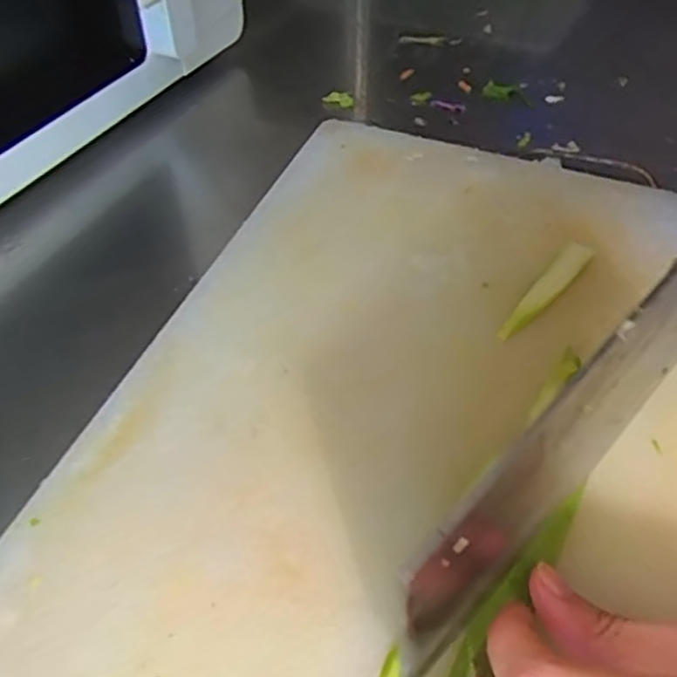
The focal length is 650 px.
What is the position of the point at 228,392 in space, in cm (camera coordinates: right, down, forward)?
(-4.9, 2.4, 29.2)

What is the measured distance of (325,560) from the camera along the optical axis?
24.2cm

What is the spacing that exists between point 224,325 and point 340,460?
0.091 m

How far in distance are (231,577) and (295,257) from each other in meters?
0.175

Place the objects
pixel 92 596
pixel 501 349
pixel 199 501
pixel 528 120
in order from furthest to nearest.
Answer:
1. pixel 528 120
2. pixel 501 349
3. pixel 199 501
4. pixel 92 596

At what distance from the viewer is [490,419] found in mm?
279

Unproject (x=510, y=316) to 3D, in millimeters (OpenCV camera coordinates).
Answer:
(85, -11, 321)

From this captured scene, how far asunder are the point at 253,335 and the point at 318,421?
0.058 meters

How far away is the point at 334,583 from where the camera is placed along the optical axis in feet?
0.777

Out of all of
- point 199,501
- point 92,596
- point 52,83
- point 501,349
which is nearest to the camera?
point 92,596

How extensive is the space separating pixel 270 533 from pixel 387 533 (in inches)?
1.77

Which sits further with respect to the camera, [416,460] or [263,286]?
[263,286]

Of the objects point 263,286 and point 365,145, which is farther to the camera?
point 365,145

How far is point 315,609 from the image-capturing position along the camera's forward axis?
231mm

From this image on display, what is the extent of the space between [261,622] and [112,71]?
34.9cm

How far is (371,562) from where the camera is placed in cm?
24.1

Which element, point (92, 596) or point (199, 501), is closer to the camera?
point (92, 596)

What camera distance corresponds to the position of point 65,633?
0.226 meters

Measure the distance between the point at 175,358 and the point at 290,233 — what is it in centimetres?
10.5

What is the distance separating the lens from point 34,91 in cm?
39.1

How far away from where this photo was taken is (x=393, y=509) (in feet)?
0.831

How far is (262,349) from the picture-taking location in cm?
30.8

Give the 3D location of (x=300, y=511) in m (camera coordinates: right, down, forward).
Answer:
(-0.015, 0.068, 0.256)
